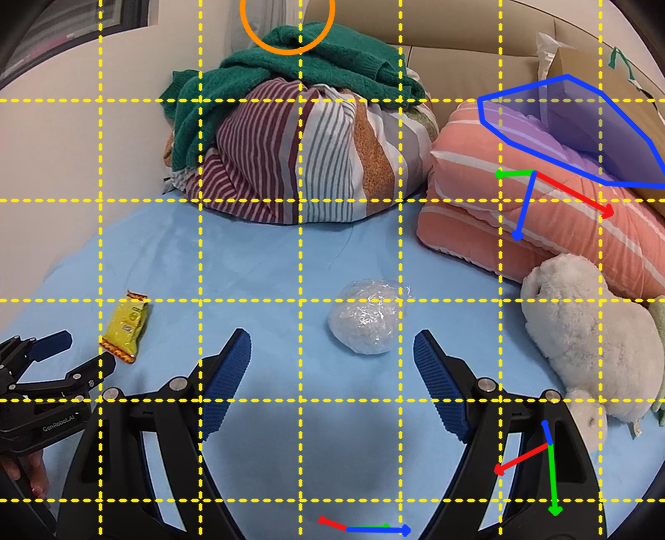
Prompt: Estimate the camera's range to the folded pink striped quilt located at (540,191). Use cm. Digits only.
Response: 18.4

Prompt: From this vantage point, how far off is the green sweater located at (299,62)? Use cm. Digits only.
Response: 30.6

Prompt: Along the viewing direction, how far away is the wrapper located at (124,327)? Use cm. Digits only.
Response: 20.3

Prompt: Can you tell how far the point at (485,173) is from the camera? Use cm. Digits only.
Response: 20.9

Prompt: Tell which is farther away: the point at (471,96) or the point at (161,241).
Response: point at (471,96)

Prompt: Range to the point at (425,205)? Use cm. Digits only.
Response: 33.0

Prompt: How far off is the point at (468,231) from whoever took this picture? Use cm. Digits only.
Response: 28.2

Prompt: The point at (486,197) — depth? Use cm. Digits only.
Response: 22.5

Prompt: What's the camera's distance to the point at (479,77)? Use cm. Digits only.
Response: 44.1

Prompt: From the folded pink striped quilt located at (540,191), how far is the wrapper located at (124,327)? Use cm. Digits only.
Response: 44.7

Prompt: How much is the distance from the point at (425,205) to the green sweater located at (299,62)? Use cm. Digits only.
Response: 29.6

